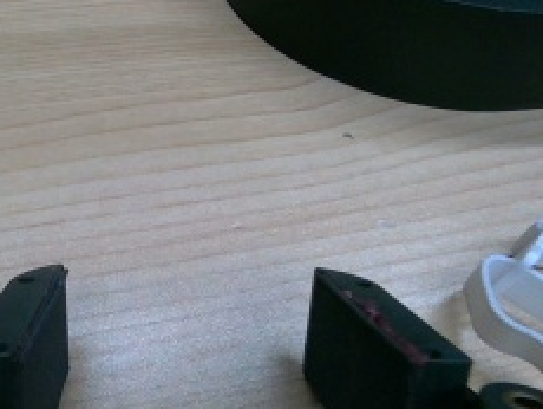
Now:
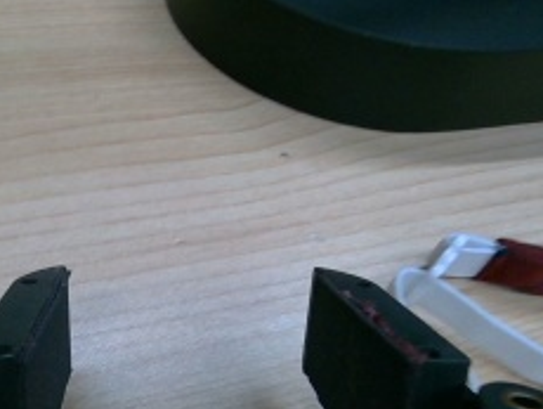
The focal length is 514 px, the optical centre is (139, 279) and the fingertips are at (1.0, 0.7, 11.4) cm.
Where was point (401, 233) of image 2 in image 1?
[481, 219]
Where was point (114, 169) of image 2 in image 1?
[165, 150]
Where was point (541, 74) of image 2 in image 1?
out of view
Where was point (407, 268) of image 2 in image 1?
[493, 256]
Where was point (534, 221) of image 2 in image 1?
out of view
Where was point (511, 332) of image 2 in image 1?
out of view
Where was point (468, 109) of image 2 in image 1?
out of view
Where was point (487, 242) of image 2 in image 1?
out of view
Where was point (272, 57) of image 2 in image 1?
[335, 31]
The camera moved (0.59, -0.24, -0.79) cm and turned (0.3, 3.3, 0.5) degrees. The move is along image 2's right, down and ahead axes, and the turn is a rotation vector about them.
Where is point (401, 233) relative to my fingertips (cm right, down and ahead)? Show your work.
Match in image 1: (481, 219)
Lens distortion: small
Corrected for the turn = (481, 219) rotated by (-0.3, -3.3, -0.5) degrees = (439, 221)
Parallax in x = 439 - 401 = 38 px
Pixels from centre = 439 - 139 = 300 px
Depth = (focal length * move right - pixels from centre * move ahead) / parallax = (514 * 0.59 - 300 * (-0.79)) / 38 = (303.26 - (-237)) / 38 = 540.26 / 38 = 14.2 cm
Right of the camera = (x - centre x) * depth / focal length = (401 - 139) * 14.2 / 514 = 7.2 cm
Down from the camera = (y - centre y) * depth / focal length = (233 - 279) * 14.2 / 514 = -1.3 cm
Offset = (right, down, depth) - fingertips = (7.2, -1.3, 14.2) - (1.0, 0.7, 11.4) = (6.2, -2.0, 2.8) cm
Between the fingers? no
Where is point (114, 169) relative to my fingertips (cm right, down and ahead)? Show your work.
Match in image 1: (165, 150)
Lens distortion: small
Corrected for the turn = (165, 150) rotated by (-0.3, -3.3, -0.5) degrees = (134, 153)
Parallax in x = 134 - 114 = 20 px
Pixels from centre = 134 - 139 = -5 px
Depth = (focal length * move right - pixels from centre * move ahead) / parallax = (514 * 0.59 - (-5) * (-0.79)) / 20 = (303.26 - 3.95) / 20 = 299.31 / 20 = 15.0 cm
Right of the camera = (x - centre x) * depth / focal length = (114 - 139) * 15.0 / 514 = -0.7 cm
Down from the camera = (y - centre y) * depth / focal length = (169 - 279) * 15.0 / 514 = -3.2 cm
Offset = (right, down, depth) - fingertips = (-0.7, -3.2, 15.0) - (1.0, 0.7, 11.4) = (-1.7, -3.9, 3.6) cm
Between the fingers? no
